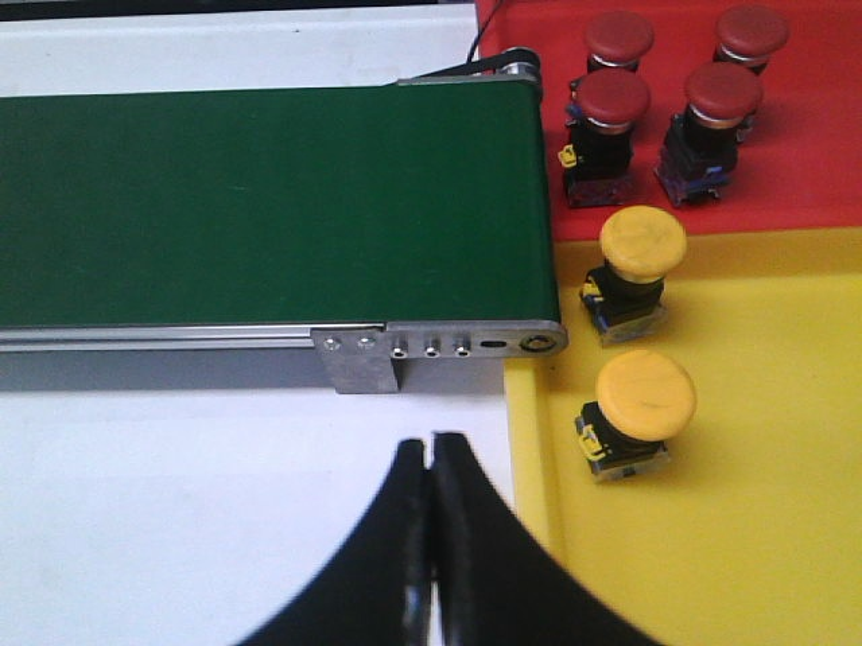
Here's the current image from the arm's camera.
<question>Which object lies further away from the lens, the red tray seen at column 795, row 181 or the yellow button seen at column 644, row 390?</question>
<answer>The red tray</answer>
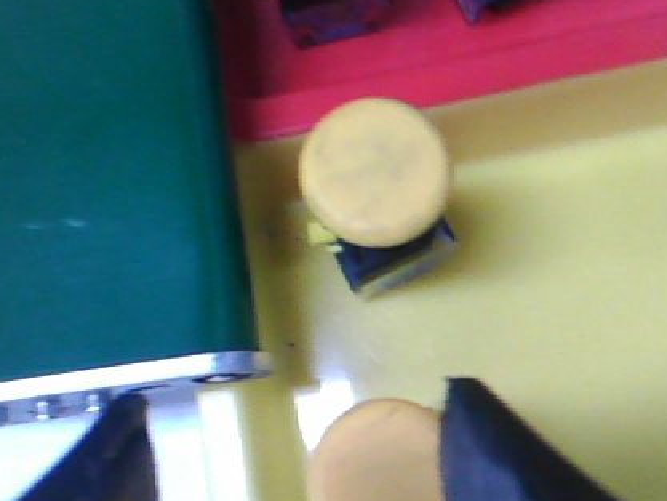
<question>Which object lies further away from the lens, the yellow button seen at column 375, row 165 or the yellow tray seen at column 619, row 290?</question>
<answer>The yellow tray</answer>
